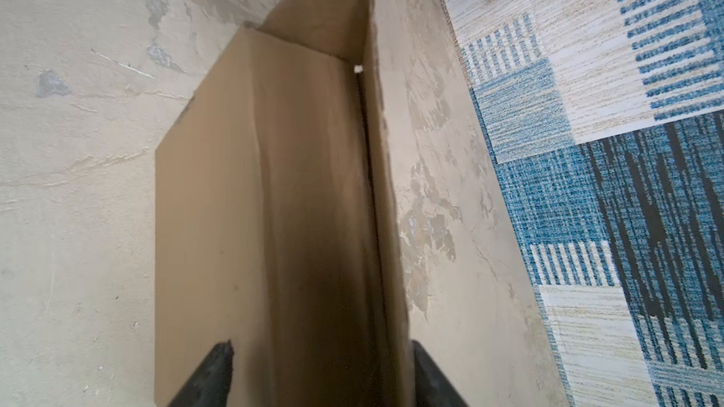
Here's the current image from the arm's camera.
1. How much approach distance remains between the fingertips and the plain brown cardboard paper box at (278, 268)?
1.1 centimeters
2. how much left or right till im lined up with the plain brown cardboard paper box
left 1.0 centimeters
3. Operator here: in the gripper camera, should I jog up or down to aim at the plain brown cardboard paper box?
up
